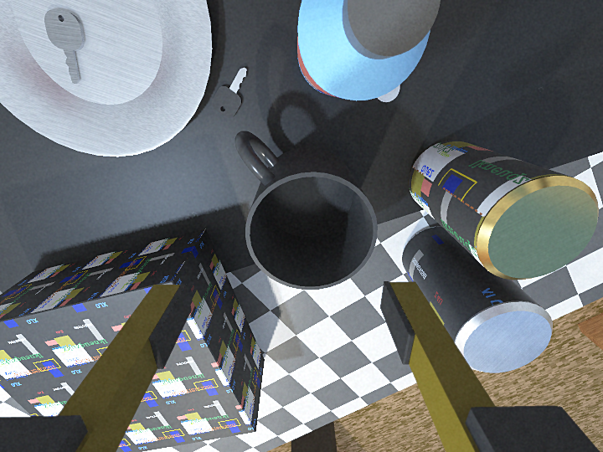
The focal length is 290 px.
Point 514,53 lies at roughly 23.0 centimeters from the camera.
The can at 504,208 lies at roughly 15.6 centimeters from the camera.
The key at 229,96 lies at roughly 23.7 centimeters from the camera.
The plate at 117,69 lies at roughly 22.7 centimeters from the camera.
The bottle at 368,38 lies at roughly 9.8 centimeters from the camera.
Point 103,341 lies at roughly 23.7 centimeters from the camera.
